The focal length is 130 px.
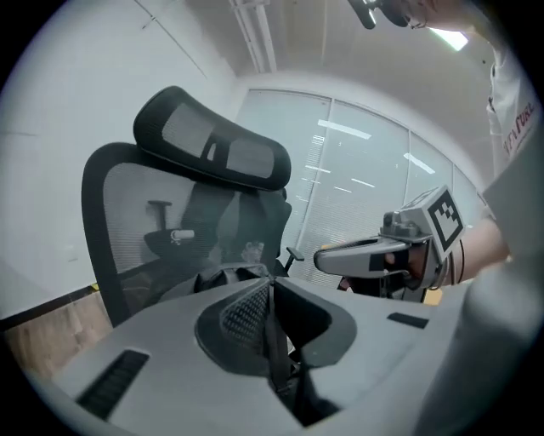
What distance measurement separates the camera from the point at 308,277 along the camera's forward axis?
4.354 ft

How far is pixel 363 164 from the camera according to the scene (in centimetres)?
115.5

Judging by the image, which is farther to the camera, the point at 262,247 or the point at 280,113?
the point at 280,113

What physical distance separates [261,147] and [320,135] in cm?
125.6

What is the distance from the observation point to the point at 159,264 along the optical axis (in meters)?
0.204

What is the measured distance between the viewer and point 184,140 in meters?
0.192

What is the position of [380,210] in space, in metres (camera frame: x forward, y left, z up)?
(1.155, -1.185, 0.059)

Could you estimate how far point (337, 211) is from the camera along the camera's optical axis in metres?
1.243

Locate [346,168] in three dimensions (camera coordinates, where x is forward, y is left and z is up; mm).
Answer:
(1192, -783, 504)

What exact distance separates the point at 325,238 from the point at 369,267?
1.266 meters

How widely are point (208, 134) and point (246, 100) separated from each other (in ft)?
5.662

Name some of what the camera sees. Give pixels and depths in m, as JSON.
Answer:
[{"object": "chair", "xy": [213, 149], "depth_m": 0.245}]

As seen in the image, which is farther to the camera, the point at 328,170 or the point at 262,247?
the point at 328,170

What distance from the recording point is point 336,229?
125.5 centimetres

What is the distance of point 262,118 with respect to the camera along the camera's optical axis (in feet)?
4.255

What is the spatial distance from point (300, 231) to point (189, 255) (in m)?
1.175

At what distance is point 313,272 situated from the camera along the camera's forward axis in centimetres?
131.8

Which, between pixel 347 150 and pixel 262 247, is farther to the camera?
pixel 347 150
